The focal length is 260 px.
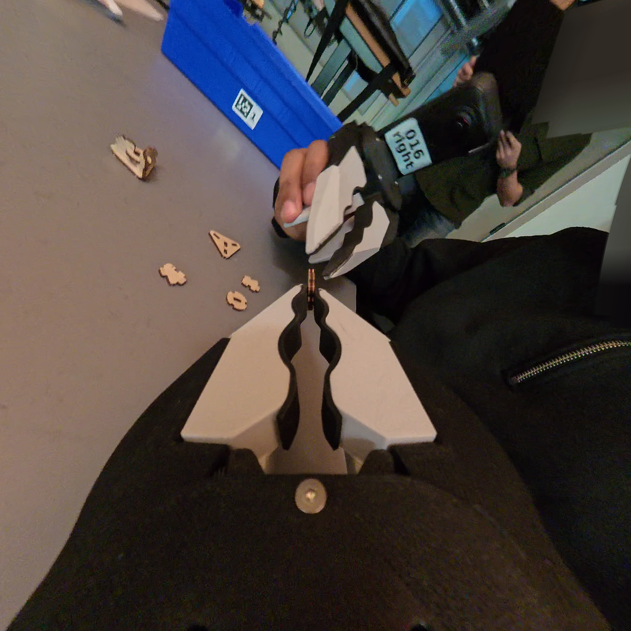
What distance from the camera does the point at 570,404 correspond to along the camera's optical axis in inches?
7.70

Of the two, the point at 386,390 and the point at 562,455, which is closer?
the point at 386,390

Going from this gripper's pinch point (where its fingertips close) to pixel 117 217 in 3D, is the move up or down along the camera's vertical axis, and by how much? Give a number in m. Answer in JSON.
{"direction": "up", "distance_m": 0.052}

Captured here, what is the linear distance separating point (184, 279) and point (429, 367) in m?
0.24

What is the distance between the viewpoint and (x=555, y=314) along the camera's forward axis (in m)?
0.25

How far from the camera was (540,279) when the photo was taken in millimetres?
283

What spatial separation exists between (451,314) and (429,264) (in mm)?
133

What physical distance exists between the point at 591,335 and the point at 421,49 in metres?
7.03

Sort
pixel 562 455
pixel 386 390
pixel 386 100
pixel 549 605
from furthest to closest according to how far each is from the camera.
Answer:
1. pixel 386 100
2. pixel 562 455
3. pixel 386 390
4. pixel 549 605

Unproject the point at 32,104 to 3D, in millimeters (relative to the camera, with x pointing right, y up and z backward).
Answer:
(-194, 145, -182)

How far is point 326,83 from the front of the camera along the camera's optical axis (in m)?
1.41

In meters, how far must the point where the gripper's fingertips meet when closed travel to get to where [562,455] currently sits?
0.20

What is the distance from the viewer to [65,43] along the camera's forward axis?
0.24 meters

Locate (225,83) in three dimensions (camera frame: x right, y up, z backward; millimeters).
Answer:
(-132, 339, -388)

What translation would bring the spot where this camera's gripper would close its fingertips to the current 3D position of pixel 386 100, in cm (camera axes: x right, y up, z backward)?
(129.2, 390.9, -467.7)

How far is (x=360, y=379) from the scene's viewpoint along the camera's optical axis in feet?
0.26

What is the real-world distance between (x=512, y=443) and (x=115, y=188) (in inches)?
13.77

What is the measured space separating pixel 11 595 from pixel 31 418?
0.05 meters

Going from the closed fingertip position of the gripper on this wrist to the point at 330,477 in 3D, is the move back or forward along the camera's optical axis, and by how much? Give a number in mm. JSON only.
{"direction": "back", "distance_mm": 99}

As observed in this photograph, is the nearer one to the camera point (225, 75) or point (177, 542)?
point (177, 542)

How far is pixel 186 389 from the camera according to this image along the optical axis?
0.250ft

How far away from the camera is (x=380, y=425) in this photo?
0.07 m

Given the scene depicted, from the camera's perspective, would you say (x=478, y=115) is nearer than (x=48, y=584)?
No

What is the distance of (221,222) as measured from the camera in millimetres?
257

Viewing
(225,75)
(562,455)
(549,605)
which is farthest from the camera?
(225,75)

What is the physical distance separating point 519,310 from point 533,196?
3.50 meters

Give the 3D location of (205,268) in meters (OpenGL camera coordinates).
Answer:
(-0.087, 0.037, -0.209)
